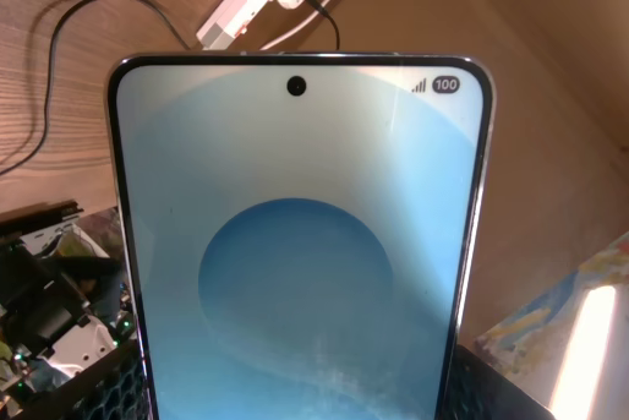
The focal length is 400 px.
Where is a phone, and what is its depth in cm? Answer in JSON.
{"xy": [300, 163], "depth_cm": 7.8}
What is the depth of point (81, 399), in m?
0.065
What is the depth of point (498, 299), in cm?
92.2
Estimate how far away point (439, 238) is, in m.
0.081
